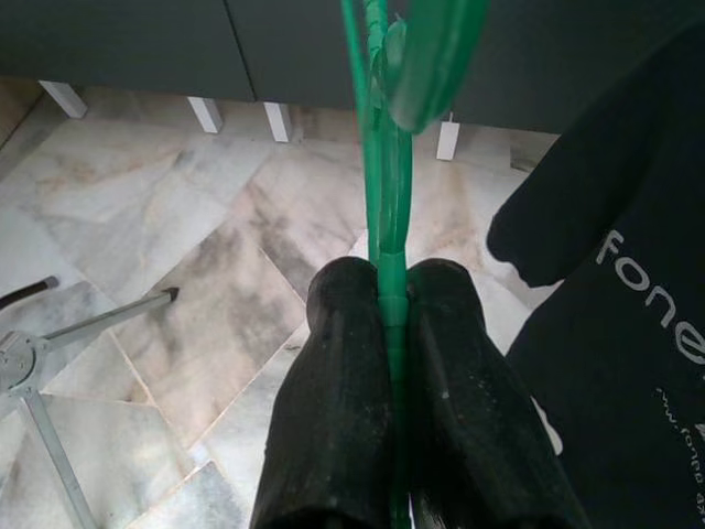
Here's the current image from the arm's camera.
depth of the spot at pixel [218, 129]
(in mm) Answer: Estimated at 1103 mm.
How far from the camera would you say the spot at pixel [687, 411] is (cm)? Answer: Looks like 31.0 cm.
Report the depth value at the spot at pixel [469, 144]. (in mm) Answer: I'd estimate 1023 mm.
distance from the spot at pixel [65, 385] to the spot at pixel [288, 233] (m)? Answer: Looks like 0.530 m.
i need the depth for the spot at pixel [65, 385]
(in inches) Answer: The depth is 33.9 in.
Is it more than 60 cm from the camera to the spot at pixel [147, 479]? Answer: Yes.
